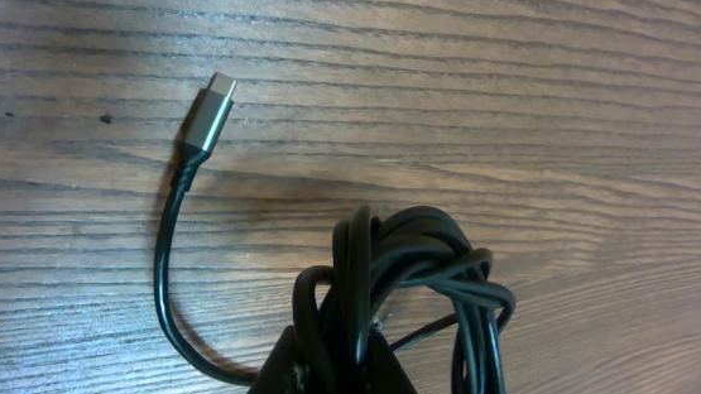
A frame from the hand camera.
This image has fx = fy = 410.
nearer the camera, the spot at [651, 78] or the spot at [95, 304] = The spot at [95, 304]
Euclidean distance the spot at [576, 57] to the spot at [95, 304] = 26 centimetres
camera-nearest of the spot at [94, 66] and the spot at [582, 154] = The spot at [94, 66]
the spot at [652, 205] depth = 32 centimetres
sensor-to-spot at [379, 382] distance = 7 centimetres
